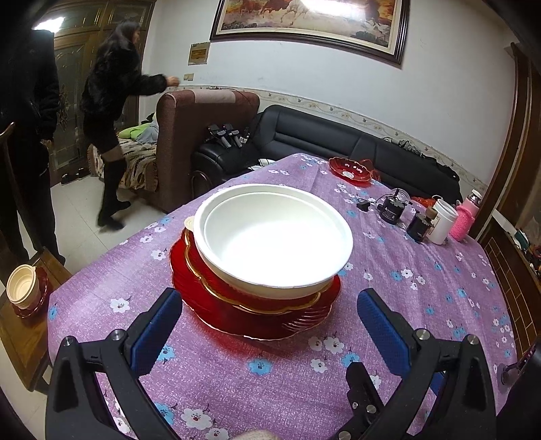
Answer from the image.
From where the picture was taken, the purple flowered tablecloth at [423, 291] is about 30.4 centimetres away.
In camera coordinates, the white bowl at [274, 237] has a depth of 25.3 centimetres.
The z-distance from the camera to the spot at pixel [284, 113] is 152.9 centimetres.
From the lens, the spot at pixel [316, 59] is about 131.4 centimetres away.
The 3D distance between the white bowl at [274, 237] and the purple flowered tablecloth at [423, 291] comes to 31.1 centimetres.
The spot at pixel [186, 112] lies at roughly 106.6 centimetres from the camera.
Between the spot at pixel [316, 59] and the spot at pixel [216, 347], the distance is 199.2 centimetres.
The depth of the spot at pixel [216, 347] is 18.4 centimetres.
